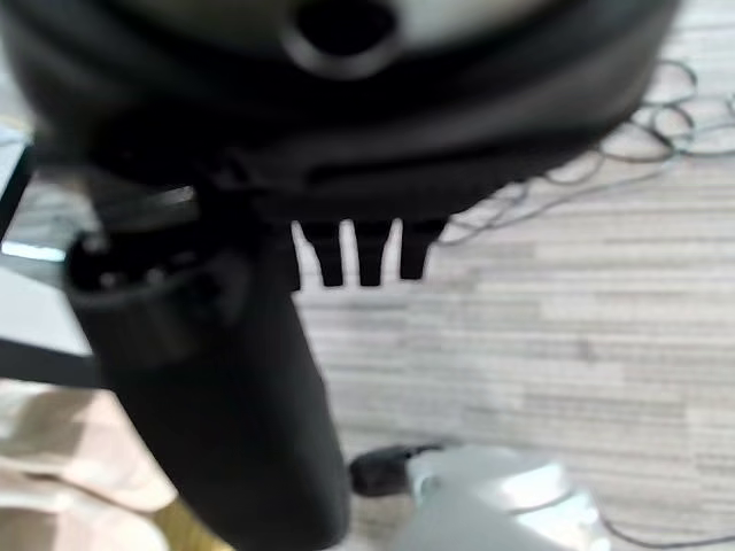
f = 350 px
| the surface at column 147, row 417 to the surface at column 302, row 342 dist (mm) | 29 |
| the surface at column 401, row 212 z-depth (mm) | 73 |
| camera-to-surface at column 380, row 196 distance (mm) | 67 |
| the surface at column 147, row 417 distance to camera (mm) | 60 |
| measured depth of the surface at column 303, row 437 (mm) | 69 |
